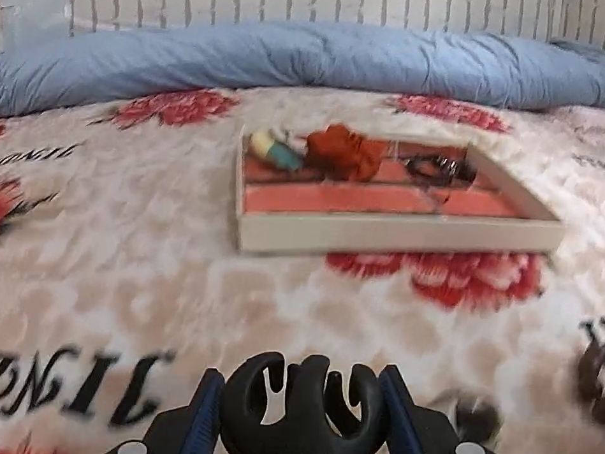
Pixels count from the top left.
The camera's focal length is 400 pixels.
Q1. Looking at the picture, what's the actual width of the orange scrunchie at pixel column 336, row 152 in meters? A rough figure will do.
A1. Probably around 0.09 m.

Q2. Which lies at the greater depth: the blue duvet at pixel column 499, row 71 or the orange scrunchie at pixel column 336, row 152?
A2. The blue duvet is the farther one.

